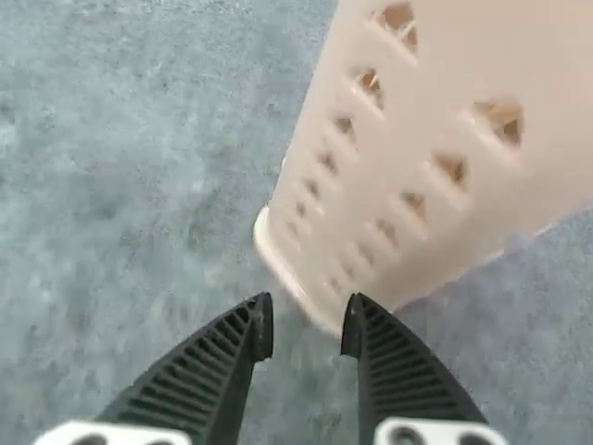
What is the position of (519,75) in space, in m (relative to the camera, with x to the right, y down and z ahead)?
(0.037, -0.024, 0.069)

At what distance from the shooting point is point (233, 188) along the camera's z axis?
17.7cm

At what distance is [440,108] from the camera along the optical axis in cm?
8.3

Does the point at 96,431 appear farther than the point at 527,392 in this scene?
No

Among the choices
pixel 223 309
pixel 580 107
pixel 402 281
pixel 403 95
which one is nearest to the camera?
pixel 580 107

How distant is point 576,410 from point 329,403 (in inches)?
4.23

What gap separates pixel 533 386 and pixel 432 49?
15.5 cm

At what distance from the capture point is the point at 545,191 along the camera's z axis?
0.076m

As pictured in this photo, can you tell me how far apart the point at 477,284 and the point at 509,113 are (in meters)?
0.130

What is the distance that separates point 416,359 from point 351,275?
43 mm

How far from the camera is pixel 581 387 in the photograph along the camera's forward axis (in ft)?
0.582

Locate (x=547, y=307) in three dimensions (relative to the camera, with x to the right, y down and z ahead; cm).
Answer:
(11.5, 3.9, 19.0)

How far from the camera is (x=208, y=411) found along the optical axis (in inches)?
3.19

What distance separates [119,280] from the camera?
0.151 m

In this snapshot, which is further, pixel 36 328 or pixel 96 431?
pixel 36 328

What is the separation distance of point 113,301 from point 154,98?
0.091 metres

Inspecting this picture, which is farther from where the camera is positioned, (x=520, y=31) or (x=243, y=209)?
(x=243, y=209)

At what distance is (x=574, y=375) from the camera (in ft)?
0.587

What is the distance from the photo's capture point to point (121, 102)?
7.18 inches

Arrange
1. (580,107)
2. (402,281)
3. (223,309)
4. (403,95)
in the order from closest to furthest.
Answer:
(580,107) → (403,95) → (402,281) → (223,309)

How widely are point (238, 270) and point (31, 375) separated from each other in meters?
0.076

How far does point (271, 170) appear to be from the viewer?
18.6 centimetres

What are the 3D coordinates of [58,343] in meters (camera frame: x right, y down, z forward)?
(-0.077, 0.041, 0.140)
